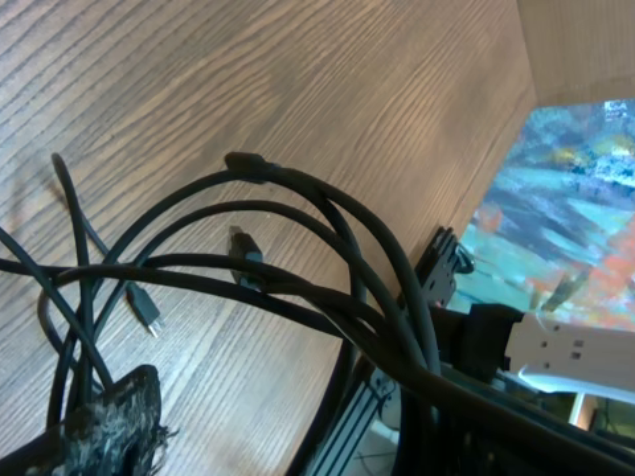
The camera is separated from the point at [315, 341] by 46.0 centimeters.
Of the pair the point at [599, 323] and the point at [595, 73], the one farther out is the point at [599, 323].
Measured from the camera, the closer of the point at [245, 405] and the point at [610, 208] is the point at [245, 405].
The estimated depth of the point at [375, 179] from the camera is 50.5 centimeters.
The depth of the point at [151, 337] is 32.6 centimeters.
